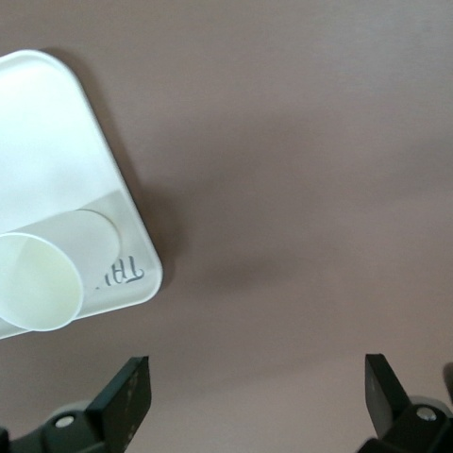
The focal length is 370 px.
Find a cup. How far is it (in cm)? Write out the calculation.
Location: (32, 285)
Edge pixels: (34, 223), (68, 323)
Span in pixels = sqrt((68 - 34)^2 + (323 - 223)^2) = 106 px
Physical span ≈ 7.4 cm
Distance from the camera = focal length * physical span / span in pixels = 370 * 7.4 / 106 = 25.8 cm
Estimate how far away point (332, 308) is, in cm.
34.4
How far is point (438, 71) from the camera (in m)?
0.27
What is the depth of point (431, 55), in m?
0.27
